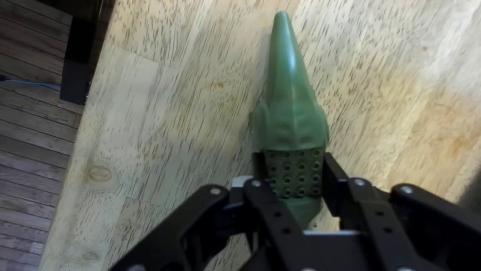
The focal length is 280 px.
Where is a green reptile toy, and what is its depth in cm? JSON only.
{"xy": [288, 121], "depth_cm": 14.8}
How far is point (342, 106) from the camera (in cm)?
20.9
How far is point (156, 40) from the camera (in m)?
0.18
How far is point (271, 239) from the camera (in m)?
0.09
